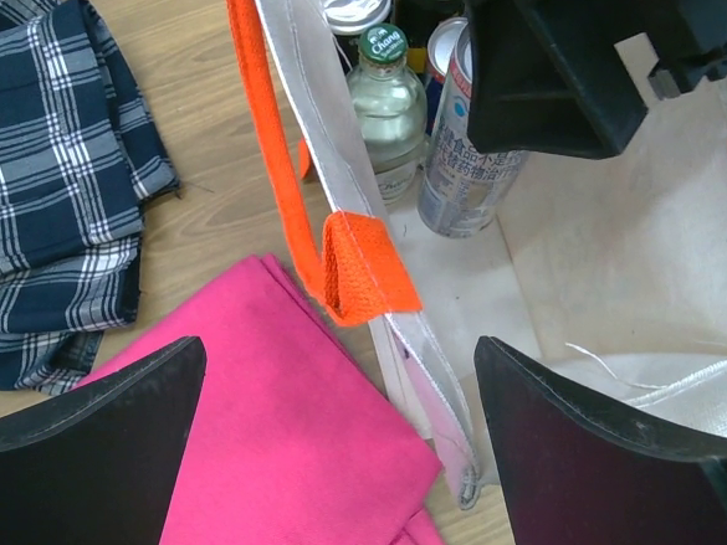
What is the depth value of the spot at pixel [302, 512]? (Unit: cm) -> It's roughly 33.9 centimeters from the lens.
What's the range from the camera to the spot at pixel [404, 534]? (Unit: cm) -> About 33.5 centimeters.
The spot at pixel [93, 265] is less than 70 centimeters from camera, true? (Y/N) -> Y
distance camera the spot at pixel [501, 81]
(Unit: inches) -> Its depth is about 6.9 inches.
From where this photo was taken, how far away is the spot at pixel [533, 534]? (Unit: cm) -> About 10.2 centimeters.
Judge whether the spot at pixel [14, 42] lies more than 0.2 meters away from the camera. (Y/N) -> Y
